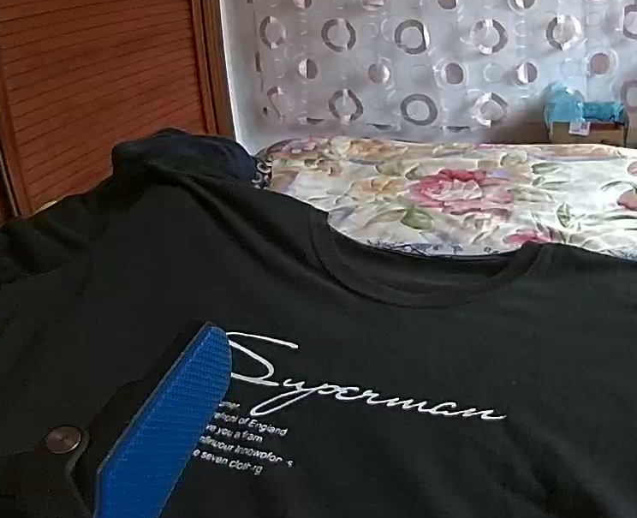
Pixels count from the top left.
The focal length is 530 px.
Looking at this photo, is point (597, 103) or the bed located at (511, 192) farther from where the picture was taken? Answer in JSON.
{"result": "point (597, 103)"}
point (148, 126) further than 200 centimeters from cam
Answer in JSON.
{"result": false}
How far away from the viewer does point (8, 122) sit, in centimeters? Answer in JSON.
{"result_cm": 90.5}
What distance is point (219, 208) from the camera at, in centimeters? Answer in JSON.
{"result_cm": 52.1}
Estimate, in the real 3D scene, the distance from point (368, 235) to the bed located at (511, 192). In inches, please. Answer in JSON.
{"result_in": 15.1}
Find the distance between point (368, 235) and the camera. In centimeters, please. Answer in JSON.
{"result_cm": 111.5}
